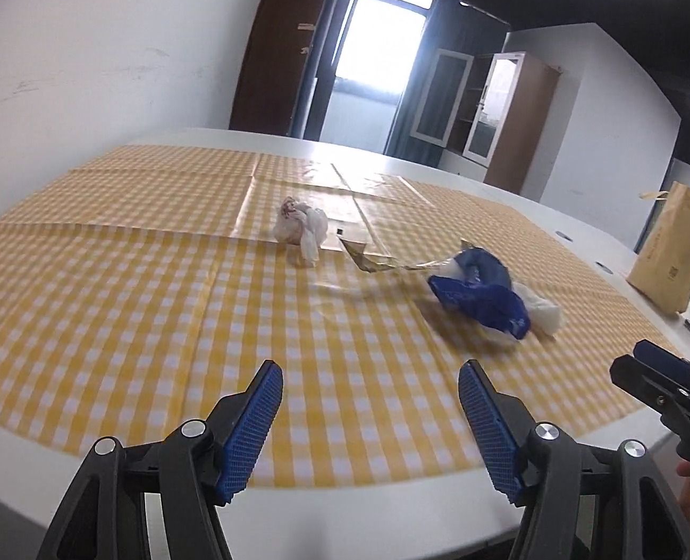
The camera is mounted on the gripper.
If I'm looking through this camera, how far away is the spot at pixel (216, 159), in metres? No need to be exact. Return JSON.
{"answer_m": 0.65}
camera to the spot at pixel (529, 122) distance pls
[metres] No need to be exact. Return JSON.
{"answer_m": 2.16}
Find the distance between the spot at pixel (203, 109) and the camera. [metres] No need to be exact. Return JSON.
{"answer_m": 1.42}
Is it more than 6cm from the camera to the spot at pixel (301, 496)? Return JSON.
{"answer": true}
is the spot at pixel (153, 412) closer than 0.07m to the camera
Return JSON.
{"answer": false}
